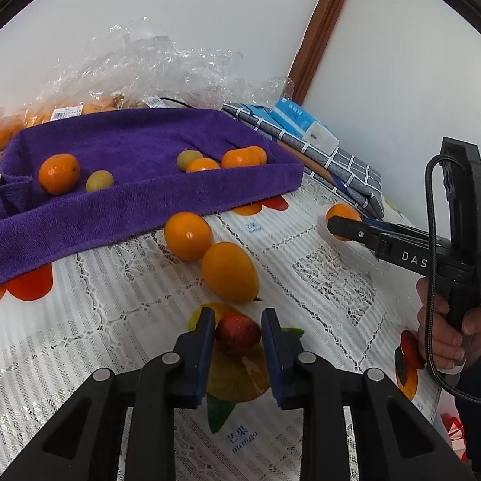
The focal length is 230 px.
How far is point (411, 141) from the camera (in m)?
0.432
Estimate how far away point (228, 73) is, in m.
0.425
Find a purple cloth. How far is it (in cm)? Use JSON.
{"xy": [141, 141], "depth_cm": 25.5}
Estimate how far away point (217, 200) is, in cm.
19.3
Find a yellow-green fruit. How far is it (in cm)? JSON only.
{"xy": [102, 180], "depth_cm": 15.5}
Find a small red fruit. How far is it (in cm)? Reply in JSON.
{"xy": [238, 333], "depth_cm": 11.1}
